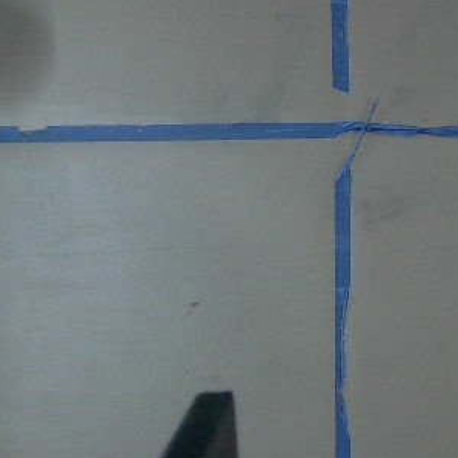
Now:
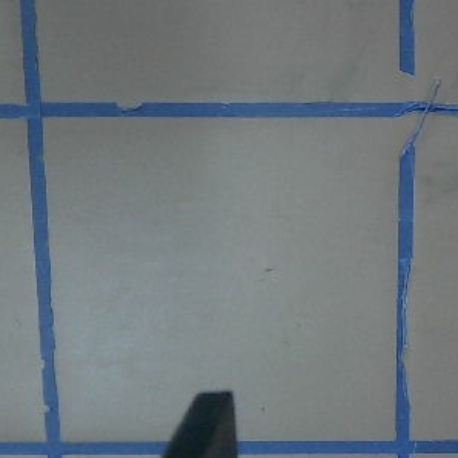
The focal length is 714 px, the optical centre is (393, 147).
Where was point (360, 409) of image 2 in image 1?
[297, 446]
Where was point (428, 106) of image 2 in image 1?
[364, 126]
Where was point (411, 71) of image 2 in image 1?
[345, 88]
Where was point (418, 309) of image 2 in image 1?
[358, 340]
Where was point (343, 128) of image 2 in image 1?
[272, 151]
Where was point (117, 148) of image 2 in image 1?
[21, 176]
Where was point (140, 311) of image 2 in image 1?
[54, 352]
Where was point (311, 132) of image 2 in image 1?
[237, 156]
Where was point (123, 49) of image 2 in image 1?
[23, 68]
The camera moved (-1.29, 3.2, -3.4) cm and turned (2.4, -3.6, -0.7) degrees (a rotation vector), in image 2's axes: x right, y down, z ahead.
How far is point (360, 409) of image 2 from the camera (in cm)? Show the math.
Match in image 1: (297, 446)
Lens distortion: small
With the camera's turn undone = (297, 446) rotated by (-2.4, 3.6, 0.7) degrees = (337, 479)
Parallax in y = 479 − 409 = 70 px
Pixels from centre = 479 − 147 = 332 px
Depth = (focal length × move down − pixels from centre × move ahead) / parallax = (714 × 3.2 − 332 × (-3.4)) / 70 = (2284.8 − (-1128.8)) / 70 = 3413.6 / 70 = 48.8 cm
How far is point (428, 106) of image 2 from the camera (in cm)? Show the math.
Match in image 1: (364, 126)
Lens distortion: small
With the camera's turn undone = (364, 126) rotated by (-2.4, 3.6, 0.7) degrees = (409, 156)
Parallax in y = 156 − 106 = 50 px
Pixels from centre = 156 − 147 = 9 px
Depth = (focal length × move down − pixels from centre × move ahead) / parallax = (714 × 3.2 − 9 × (-3.4)) / 50 = (2284.8 − (-30.6)) / 50 = 2315.4 / 50 = 46.3 cm
